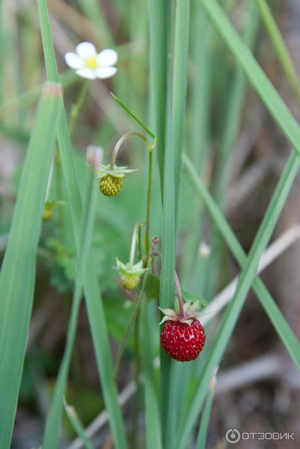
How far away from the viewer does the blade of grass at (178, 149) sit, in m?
about 0.180 meters
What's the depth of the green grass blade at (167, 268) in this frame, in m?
about 0.169 meters
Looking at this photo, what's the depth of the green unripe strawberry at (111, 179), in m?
about 0.176 meters
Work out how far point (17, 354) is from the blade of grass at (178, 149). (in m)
about 0.070 meters
